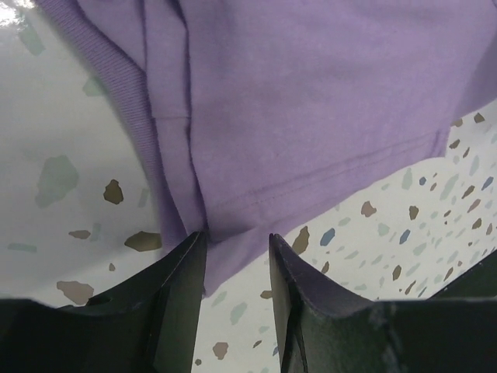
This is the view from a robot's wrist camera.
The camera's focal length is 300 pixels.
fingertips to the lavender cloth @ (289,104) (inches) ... 3
